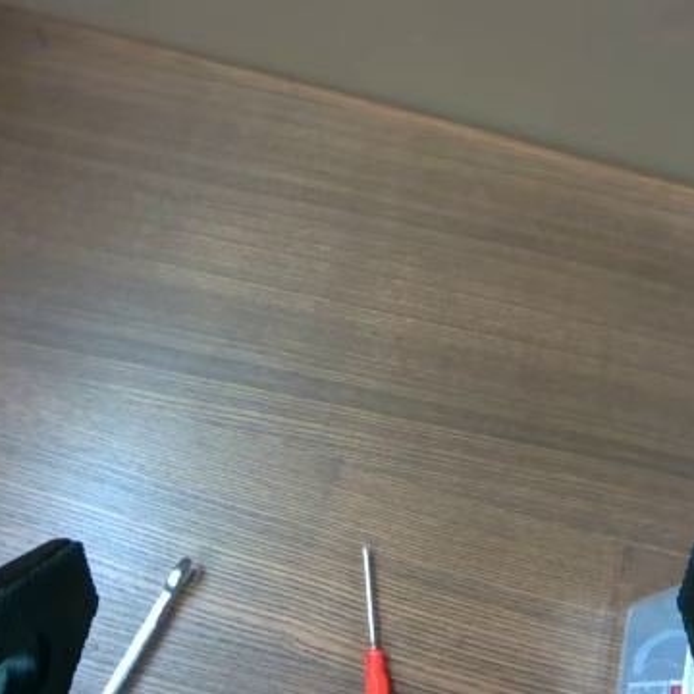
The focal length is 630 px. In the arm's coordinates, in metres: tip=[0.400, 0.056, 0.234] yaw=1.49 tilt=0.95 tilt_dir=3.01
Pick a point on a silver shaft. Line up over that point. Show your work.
Silver shaft: pixel (184, 571)
Going straight down, the gripper lands at: (351, 646)
Gap right in the picture ≈ -0.087 m
Gap up in the picture ≈ 0.033 m
Picture right, in the arm's axes = (cos(yaw), sin(yaw)) = (cos(1.49), sin(1.49)) = (0.081, 0.997)
Picture up, in the arm's axes = (-sin(yaw), cos(yaw)) = (-0.997, 0.081)
Move = gap right · picture right + gap up · picture up = -0.087 · (0.081, 0.997) + 0.033 · (-0.997, 0.081) = (-0.040, -0.084) m
Target = tip + move = (0.400, 0.056) + (-0.040, -0.084) = (0.360, -0.028) m
Length of the move = √((-0.040)² + (-0.084)²) = 0.093 m
Lined up already (within 0.02 m)? 0.093 ≥ 0.02, so no
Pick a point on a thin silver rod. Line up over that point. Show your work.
Thin silver rod: pixel (373, 617)
Going straight down, the gripper lands at: (351, 646)
Gap right in the picture ≈ 0.011 m
Gap up in the picture ≈ 0.013 m
Picture right, in the arm's axes = (cos(yaw), sin(yaw)) = (cos(1.49), sin(1.49)) = (0.081, 0.997)
Picture up, in the arm's axes = (-sin(yaw), cos(yaw)) = (-0.997, 0.081)
Move = gap right · picture right + gap up · picture up = 0.011 · (0.081, 0.997) + 0.013 · (-0.997, 0.081) = (-0.012, 0.012) m
Target = tip + move = (0.400, 0.056) + (-0.012, 0.012) = (0.388, 0.068) m
Length of the move = √((-0.012)² + 0.012²) = 0.017 m
Lined up already (within 0.02 m)? 0.017 < 0.02, so yes
